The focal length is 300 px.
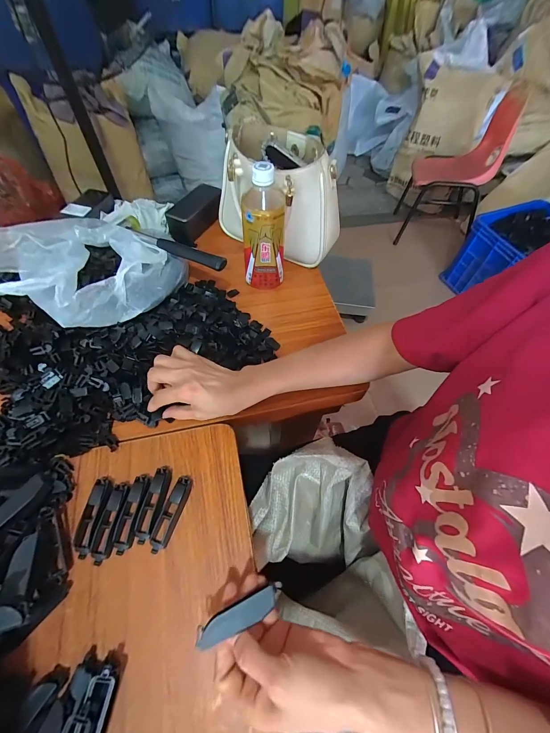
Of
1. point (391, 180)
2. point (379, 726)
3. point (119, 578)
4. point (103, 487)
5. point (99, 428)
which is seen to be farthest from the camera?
point (391, 180)

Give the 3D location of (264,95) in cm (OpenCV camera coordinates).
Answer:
(-4.6, -112.8, 123.2)

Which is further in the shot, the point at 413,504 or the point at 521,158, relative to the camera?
the point at 521,158

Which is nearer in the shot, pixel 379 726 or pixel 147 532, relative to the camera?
pixel 379 726

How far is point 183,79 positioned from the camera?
4.624 feet

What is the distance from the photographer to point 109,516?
319 mm

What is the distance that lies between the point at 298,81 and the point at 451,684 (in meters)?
1.807

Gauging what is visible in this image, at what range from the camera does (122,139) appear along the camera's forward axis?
1.245 metres

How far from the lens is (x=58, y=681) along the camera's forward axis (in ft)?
0.844

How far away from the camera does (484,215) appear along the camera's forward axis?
3.710 feet

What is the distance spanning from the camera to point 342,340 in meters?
0.381

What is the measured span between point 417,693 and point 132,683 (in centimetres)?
23.9

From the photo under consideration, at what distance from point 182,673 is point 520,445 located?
335 millimetres

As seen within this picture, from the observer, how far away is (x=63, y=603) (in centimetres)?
28.7

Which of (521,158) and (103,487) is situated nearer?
(103,487)

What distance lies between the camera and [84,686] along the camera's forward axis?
0.805 ft

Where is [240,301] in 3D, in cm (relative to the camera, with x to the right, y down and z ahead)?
(-5.9, -11.1, 50.5)

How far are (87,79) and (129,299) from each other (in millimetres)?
1358

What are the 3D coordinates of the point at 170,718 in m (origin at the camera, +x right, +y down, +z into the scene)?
(-0.088, 0.299, 0.250)

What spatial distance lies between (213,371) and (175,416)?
7.6 centimetres

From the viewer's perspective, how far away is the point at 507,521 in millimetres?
185

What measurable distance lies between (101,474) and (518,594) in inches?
15.41

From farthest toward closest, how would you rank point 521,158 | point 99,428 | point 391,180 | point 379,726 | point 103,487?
point 391,180 > point 521,158 > point 99,428 > point 103,487 > point 379,726
